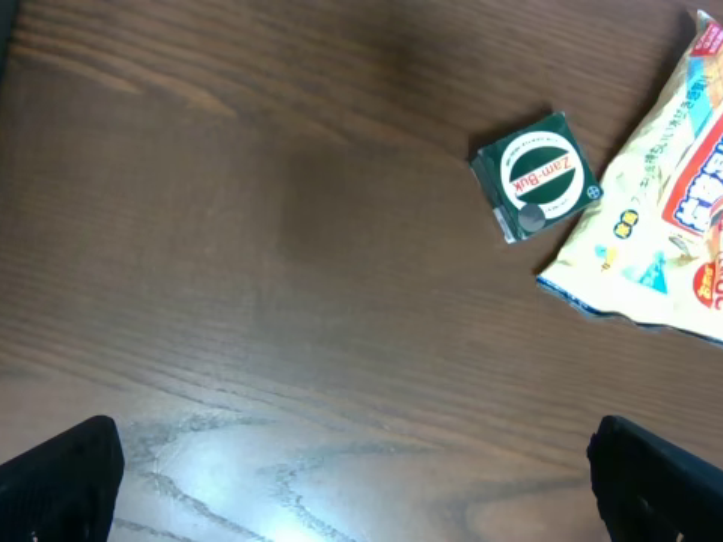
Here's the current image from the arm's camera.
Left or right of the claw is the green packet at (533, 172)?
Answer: Right.
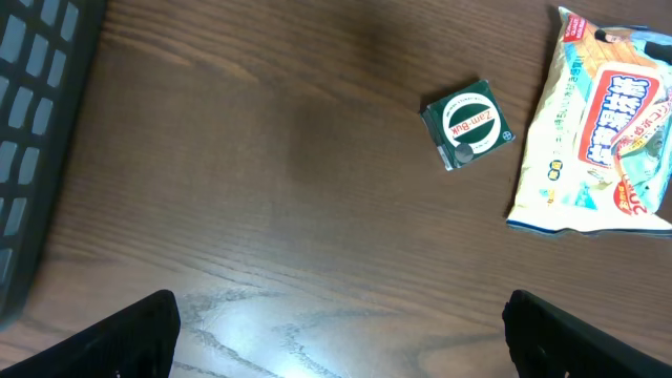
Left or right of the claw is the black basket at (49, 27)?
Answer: Left.
